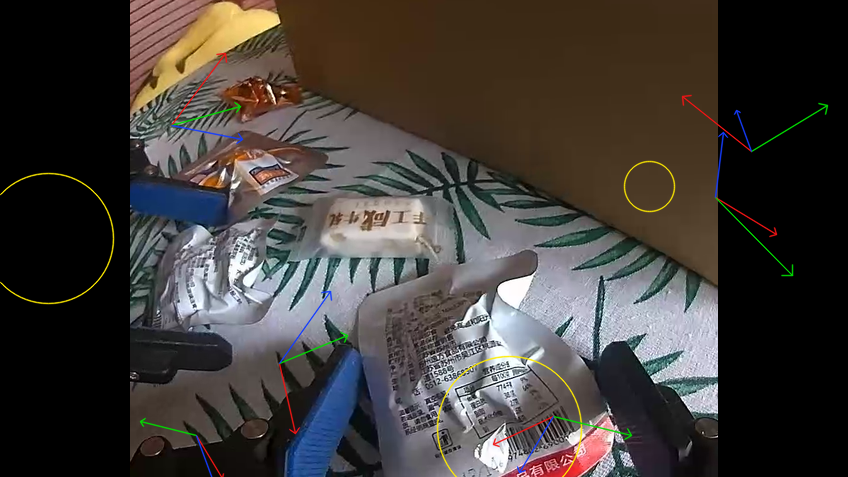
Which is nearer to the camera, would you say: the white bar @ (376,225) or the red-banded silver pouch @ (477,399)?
The red-banded silver pouch
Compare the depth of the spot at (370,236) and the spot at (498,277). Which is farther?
The spot at (370,236)
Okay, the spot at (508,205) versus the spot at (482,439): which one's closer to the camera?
The spot at (482,439)
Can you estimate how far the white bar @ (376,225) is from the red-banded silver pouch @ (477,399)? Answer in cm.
Approximately 7.4 cm
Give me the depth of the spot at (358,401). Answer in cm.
Approximately 11.4 cm
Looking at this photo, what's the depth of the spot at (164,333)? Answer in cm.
Approximately 10.8 cm
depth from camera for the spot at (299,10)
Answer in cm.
Approximately 19.1 cm
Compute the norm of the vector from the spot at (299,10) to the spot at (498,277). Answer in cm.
Approximately 19.0 cm
